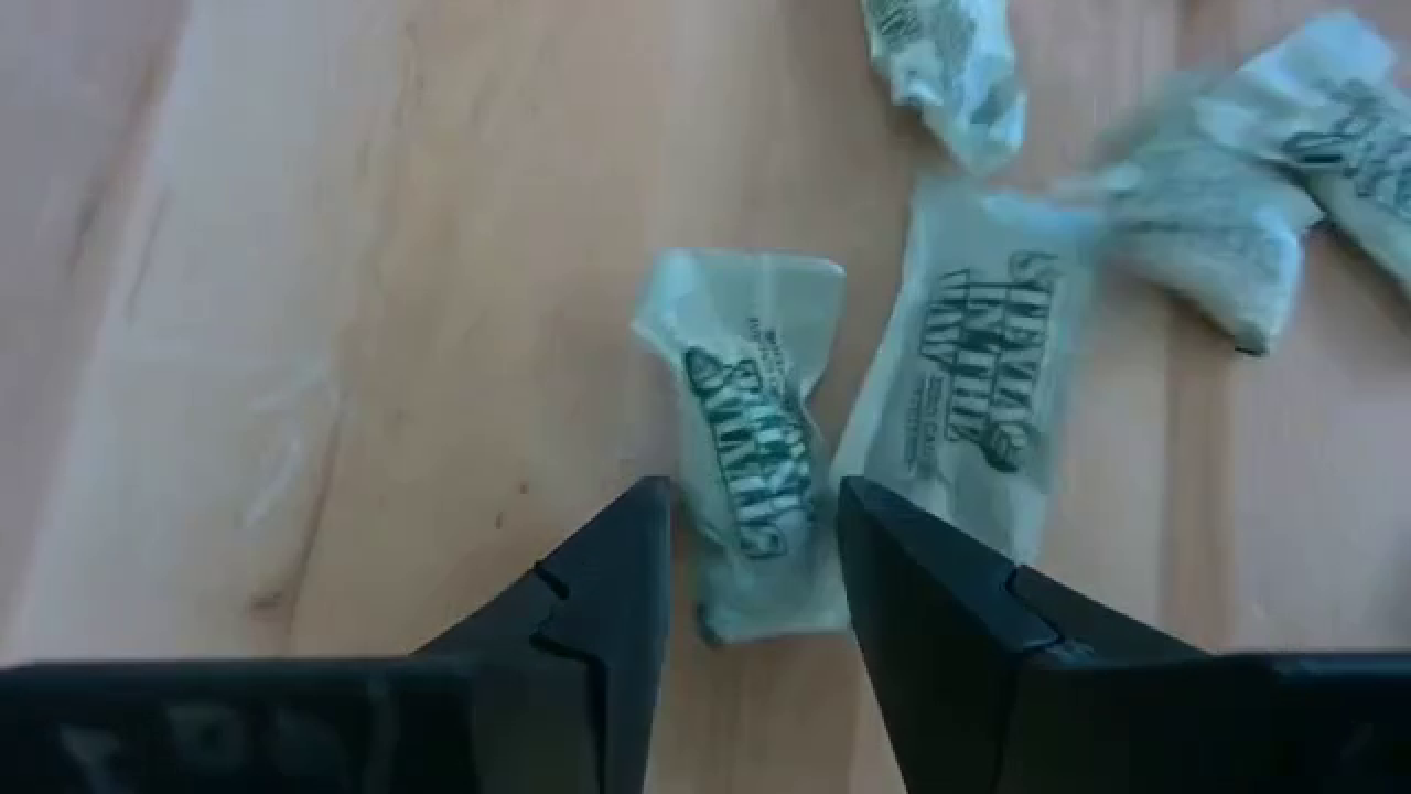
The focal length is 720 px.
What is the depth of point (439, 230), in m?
0.12
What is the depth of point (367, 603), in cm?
11.2
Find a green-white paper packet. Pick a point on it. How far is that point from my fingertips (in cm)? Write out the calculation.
Where the fingertips would meet: at (768, 517), depth ≈ 10.9 cm
Green-white paper packet: at (957, 411), depth ≈ 10.8 cm
Ahead = object depth − fingertip depth = 10.8 − 10.9 = -0.1 cm
Right of the fingertips ≈ 2.8 cm
Down from the fingertips ≈ -1.6 cm
Distance = √(ahead² + right² + down²) = √((-0.1)² + 2.8² + (-1.6)²) = 3.2 cm
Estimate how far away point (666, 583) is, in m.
0.09
